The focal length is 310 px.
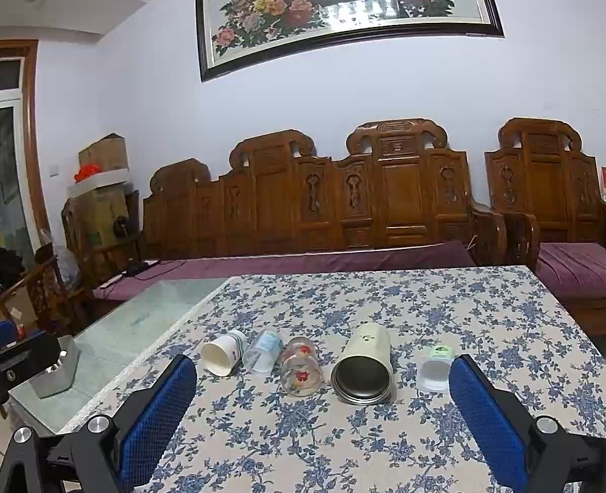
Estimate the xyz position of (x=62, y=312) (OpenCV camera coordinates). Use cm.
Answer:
(-125.2, 30.4, 123.8)

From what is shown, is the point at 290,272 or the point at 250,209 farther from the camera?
the point at 250,209

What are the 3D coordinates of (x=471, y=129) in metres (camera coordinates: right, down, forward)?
(0.857, -0.624, 1.375)

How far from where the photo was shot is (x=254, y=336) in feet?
2.214

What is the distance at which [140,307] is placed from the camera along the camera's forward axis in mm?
953

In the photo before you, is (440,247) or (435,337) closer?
(435,337)

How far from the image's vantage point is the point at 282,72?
5.305ft

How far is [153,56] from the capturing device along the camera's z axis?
1838mm

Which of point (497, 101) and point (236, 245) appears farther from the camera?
point (236, 245)

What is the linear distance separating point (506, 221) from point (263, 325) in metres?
0.919

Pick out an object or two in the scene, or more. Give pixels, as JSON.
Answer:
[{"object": "cups", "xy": [365, 365]}]

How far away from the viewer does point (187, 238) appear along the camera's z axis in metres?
1.974

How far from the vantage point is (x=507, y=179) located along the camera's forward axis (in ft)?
4.323

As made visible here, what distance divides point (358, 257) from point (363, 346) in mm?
1026

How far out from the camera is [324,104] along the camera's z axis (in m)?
1.598

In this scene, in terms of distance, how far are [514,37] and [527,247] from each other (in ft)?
4.126

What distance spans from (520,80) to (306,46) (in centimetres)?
119.4

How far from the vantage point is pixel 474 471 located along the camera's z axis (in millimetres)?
258
